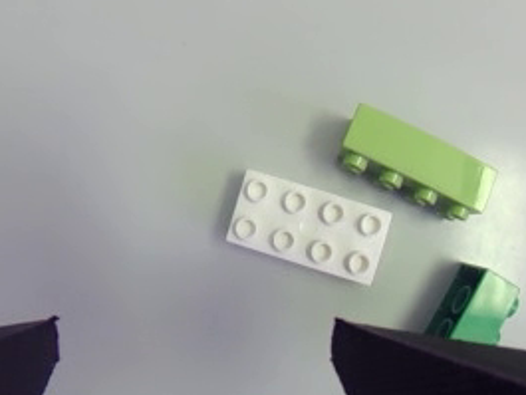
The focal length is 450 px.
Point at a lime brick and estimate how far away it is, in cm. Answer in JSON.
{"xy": [417, 161], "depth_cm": 15.7}
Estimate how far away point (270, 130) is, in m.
0.20
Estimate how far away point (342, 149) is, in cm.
16.8
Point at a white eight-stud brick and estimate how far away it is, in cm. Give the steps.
Position in the image: (308, 227)
Edges: (234, 203), (382, 250)
Apparent size = sqrt((382 - 234)^2 + (250 - 203)^2) = 155 px
Actual size: about 6.3 cm
Depth = focal length * actual size / apparent size = 450 * 6.3 / 155 = 18.3 cm
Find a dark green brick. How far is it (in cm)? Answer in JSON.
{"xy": [471, 302], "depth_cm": 15.0}
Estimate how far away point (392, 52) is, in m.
0.19
